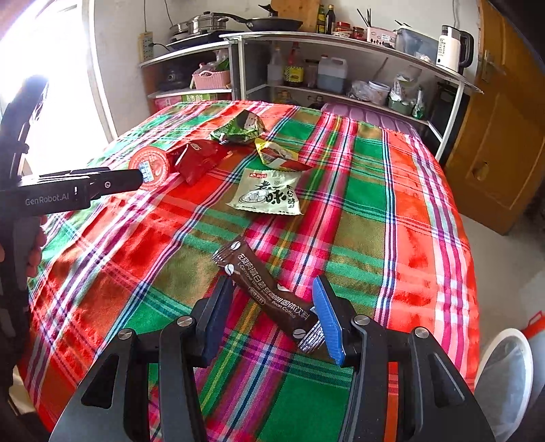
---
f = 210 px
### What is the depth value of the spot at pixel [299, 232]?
~15.8 cm

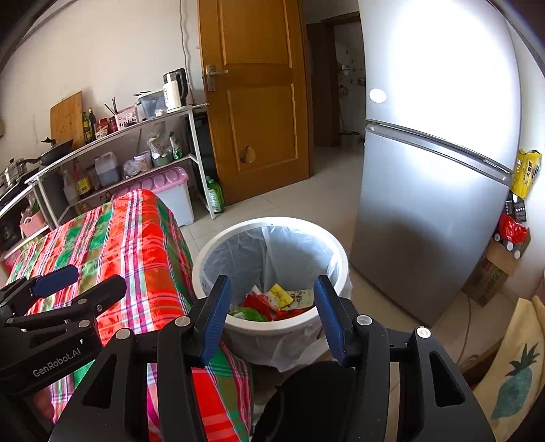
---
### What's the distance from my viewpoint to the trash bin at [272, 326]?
~22.2 cm

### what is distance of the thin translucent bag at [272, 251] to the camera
~42.7 cm

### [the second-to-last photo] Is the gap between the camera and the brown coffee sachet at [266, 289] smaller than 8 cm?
nope

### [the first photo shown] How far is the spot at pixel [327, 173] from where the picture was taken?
~20.9 cm

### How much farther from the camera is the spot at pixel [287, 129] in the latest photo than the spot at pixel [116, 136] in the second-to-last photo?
46.3 cm

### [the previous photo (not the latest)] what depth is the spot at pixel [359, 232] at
~15.8 cm

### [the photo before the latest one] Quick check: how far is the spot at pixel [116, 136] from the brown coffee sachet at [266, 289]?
~140.0 cm

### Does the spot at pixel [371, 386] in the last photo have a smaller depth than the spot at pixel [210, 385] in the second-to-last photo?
yep

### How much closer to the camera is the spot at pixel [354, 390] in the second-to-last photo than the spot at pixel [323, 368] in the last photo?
20.6 cm

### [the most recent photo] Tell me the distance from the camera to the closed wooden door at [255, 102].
~119.0 cm

